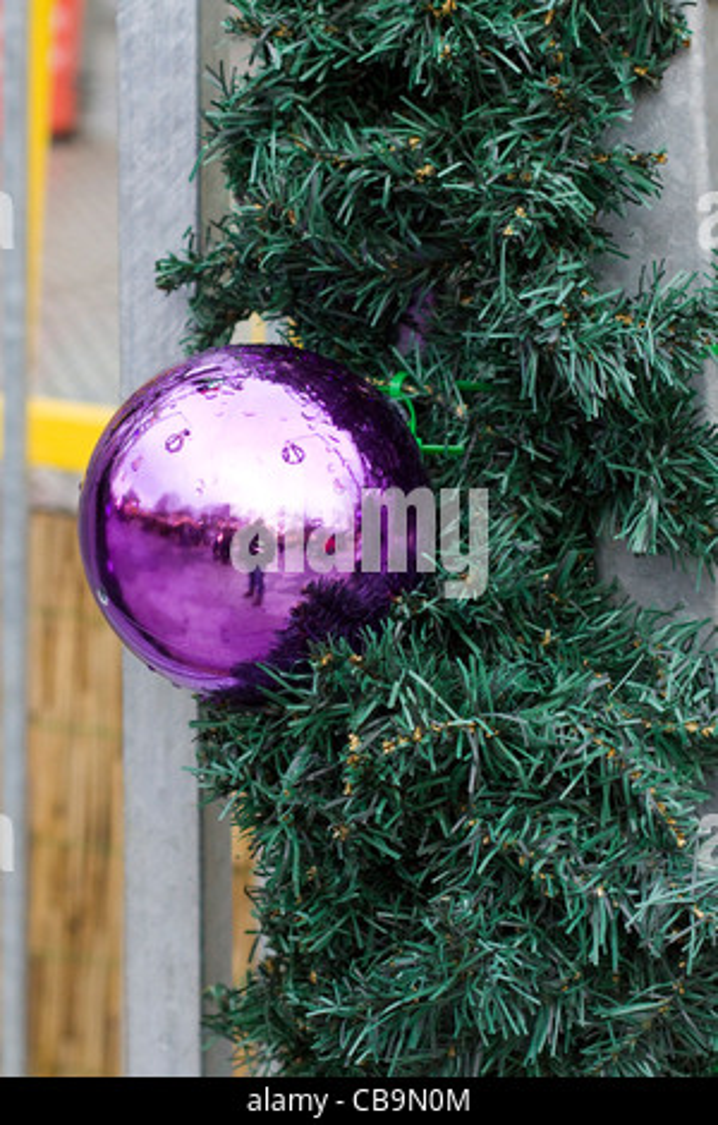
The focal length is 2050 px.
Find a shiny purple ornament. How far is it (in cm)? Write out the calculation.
Position in the image: (242, 515)
Endpoints: (144, 661), (341, 367)
Size in the image = sqrt((341 - 144)**2 + (661 - 367)**2) = 354 px
True size ~ 14.8 cm
Distance from the camera = focal length * true size / size in the image = 2050 * 14.8 / 354 = 85.7 cm
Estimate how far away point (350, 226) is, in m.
0.902
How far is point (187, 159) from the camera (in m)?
1.040
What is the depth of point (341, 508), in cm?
85.1
